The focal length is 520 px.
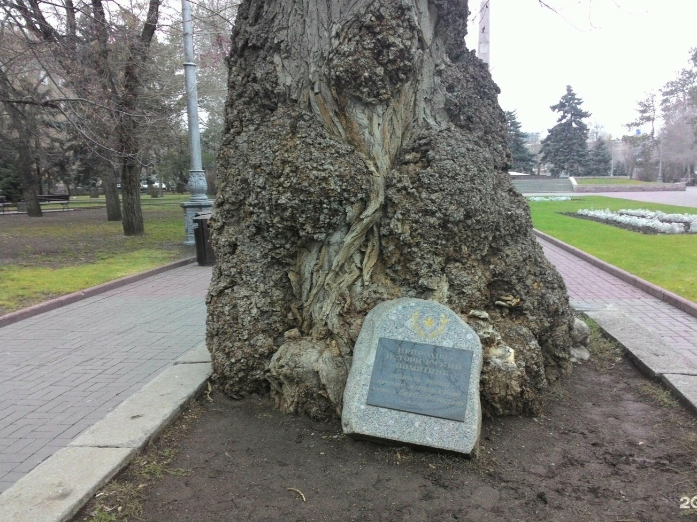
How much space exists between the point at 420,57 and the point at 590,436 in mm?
2771

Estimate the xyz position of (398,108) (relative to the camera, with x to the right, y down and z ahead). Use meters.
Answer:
(0.36, -1.11, 3.79)

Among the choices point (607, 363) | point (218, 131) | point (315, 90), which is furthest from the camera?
point (218, 131)

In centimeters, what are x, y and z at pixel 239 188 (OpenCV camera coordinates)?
(-81, -53, 385)

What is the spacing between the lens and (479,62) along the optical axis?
420cm

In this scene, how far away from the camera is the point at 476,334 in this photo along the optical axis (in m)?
3.33

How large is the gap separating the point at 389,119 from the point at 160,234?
14639 millimetres

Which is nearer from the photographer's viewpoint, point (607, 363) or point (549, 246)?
point (607, 363)

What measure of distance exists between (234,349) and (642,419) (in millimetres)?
2829

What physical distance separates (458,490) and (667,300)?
20.7ft

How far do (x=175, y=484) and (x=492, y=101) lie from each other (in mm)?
3507

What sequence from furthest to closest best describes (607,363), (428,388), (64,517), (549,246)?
1. (549,246)
2. (607,363)
3. (428,388)
4. (64,517)

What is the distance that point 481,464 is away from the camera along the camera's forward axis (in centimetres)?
296

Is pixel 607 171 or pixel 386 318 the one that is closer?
pixel 386 318

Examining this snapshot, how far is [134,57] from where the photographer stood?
12997 millimetres

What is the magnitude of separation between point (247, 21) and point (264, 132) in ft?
3.06

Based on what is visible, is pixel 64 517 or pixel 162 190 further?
pixel 162 190

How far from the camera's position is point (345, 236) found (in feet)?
11.9

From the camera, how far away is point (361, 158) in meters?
3.54

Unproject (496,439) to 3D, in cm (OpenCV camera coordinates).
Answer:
(91, 110, 322)

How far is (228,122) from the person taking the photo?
159 inches

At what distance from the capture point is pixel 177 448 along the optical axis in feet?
10.5

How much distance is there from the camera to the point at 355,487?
2.77 meters
